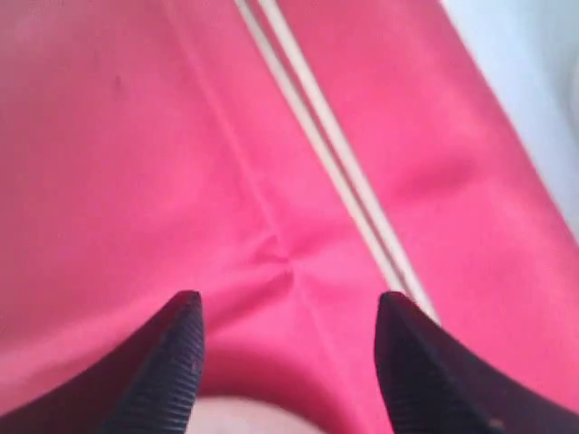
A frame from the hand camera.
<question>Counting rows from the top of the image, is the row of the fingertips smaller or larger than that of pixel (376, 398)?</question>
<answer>smaller</answer>
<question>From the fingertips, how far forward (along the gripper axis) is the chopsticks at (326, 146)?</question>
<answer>4.3 in</answer>
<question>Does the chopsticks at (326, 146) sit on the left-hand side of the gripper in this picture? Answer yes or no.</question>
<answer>no</answer>
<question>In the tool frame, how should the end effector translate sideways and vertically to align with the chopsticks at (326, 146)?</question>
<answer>0.7 in to the right, 0.9 in up</answer>
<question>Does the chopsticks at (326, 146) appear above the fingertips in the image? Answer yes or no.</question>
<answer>yes</answer>
